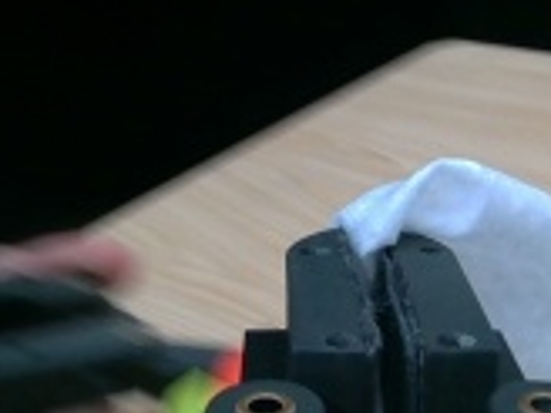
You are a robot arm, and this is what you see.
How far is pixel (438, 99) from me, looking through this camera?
It's 563 millimetres away.

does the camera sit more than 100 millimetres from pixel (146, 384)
Yes.

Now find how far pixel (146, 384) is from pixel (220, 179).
It's about 366 millimetres.

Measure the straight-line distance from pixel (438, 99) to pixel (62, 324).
Roughly 438 millimetres in a straight line.

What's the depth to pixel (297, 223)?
About 453 millimetres from the camera.

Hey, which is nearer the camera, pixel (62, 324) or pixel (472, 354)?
Pixel (472, 354) is in front.

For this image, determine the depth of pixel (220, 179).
Approximately 530 millimetres.

